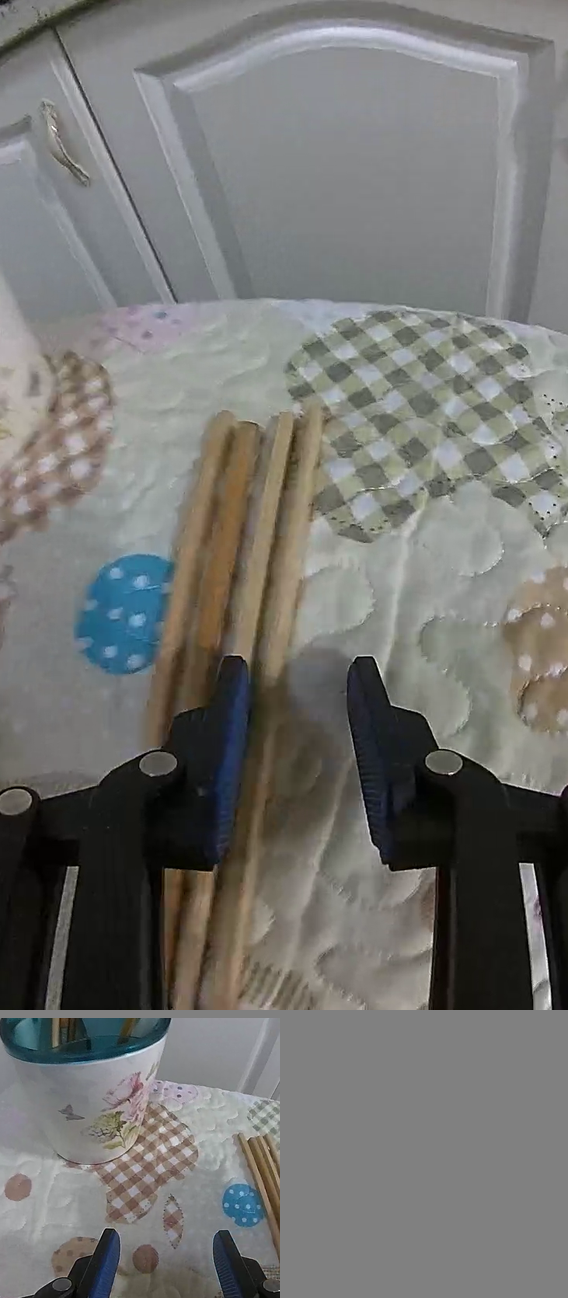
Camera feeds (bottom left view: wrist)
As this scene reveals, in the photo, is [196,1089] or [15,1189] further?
[196,1089]

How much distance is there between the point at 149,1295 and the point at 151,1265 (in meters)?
0.023

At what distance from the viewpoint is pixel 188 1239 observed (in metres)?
0.187

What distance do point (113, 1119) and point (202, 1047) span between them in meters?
0.395

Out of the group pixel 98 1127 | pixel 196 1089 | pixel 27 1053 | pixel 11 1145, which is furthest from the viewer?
pixel 196 1089

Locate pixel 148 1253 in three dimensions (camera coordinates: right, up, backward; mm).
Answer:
(5, -69, -179)

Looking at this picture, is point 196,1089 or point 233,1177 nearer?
point 233,1177

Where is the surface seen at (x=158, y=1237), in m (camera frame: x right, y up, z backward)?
(0.013, -0.060, -0.187)

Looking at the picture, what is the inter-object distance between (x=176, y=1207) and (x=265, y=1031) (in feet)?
1.442

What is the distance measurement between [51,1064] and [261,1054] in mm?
499

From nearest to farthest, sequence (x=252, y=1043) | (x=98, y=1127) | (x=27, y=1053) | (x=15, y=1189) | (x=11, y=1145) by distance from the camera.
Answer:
(x=27, y=1053)
(x=98, y=1127)
(x=15, y=1189)
(x=11, y=1145)
(x=252, y=1043)

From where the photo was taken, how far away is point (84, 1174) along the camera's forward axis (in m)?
0.219

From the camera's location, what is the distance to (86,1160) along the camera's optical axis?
22.1 cm

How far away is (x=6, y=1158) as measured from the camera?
22.5 centimetres

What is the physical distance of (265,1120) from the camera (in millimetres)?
274

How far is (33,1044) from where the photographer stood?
0.180 meters

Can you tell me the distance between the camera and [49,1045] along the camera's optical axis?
193 millimetres

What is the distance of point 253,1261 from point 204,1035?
48.1 cm

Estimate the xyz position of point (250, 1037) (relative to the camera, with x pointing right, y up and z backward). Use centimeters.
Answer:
(21.9, 25.3, -45.2)

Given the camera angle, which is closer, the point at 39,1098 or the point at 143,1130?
the point at 39,1098

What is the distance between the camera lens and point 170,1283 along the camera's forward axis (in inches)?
6.56

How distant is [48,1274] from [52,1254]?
16 millimetres

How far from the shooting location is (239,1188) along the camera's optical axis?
217 millimetres
